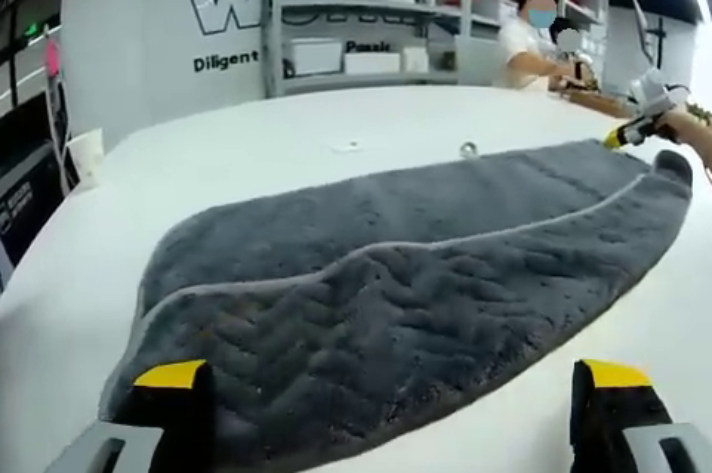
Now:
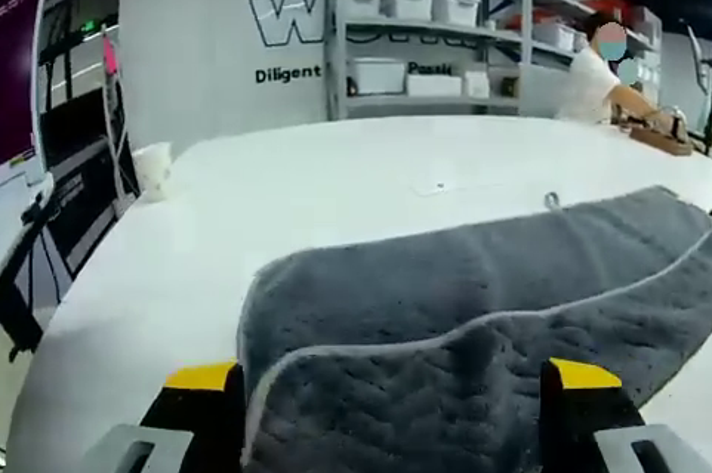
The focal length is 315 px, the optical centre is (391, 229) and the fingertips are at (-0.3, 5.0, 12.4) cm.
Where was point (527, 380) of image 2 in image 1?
[413, 312]
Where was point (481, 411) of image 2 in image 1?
[342, 339]
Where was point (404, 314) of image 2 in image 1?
[291, 253]
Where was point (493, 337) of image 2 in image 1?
[367, 265]
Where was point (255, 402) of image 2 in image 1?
[134, 340]
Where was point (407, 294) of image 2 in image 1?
[297, 236]
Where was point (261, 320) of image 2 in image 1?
[157, 271]
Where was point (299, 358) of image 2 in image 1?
[180, 297]
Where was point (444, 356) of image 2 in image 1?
[323, 290]
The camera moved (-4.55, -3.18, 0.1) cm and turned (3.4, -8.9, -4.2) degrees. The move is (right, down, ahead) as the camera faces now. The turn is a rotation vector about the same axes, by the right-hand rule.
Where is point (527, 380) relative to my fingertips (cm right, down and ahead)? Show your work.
Same point in image 1: (413, 312)
Lens distortion: too large to triangulate
Depth ≈ 14.8 cm
Right of the camera ≈ 7.6 cm
Down from the camera ≈ 8.4 cm
From the fingertips = (right, down, depth) - fingertips = (7.6, 8.4, 14.8) - (-0.3, 5.0, 12.4) = (7.9, 3.4, 2.4) cm
Would the fingertips close on that exact spot? no
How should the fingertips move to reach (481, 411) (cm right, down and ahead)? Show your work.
Same point in image 1: (342, 339)
Lens distortion: too large to triangulate
Depth ≈ 13.3 cm
Right of the camera ≈ 4.5 cm
Down from the camera ≈ 9.1 cm
From the fingertips = (right, down, depth) - fingertips = (4.5, 9.1, 13.3) - (-0.3, 5.0, 12.4) = (4.8, 4.1, 0.9) cm
Would the fingertips close on that exact spot? no
